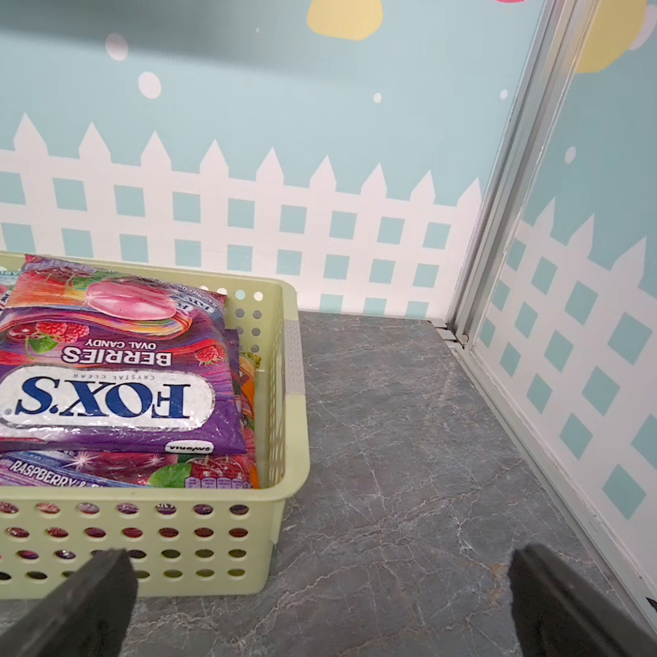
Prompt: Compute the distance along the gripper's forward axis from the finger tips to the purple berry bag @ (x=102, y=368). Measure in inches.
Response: 5.0 in.

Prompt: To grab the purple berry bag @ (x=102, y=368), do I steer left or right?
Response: Left.

